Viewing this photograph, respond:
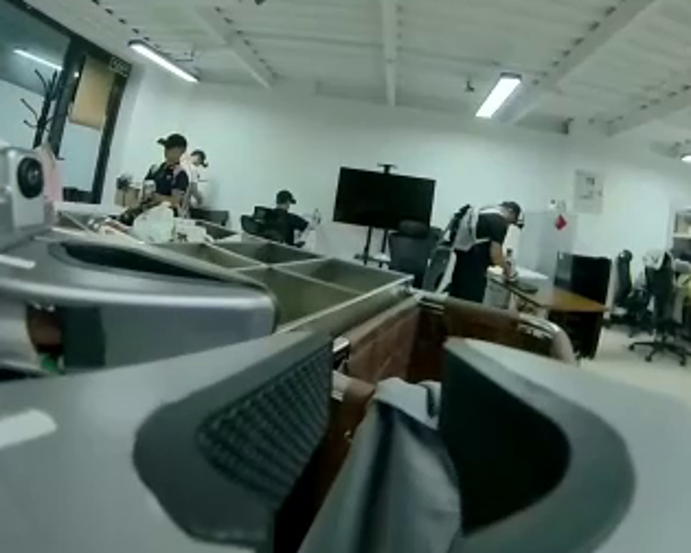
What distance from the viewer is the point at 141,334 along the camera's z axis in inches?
3.83

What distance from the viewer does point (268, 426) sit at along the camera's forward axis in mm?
89

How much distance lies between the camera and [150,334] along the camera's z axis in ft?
0.33

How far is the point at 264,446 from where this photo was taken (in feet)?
0.29

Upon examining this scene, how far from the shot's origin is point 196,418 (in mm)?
66

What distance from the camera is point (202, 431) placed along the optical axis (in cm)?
6.6

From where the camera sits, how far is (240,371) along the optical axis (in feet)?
0.28

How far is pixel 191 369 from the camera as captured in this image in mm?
82

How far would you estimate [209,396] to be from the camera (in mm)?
73
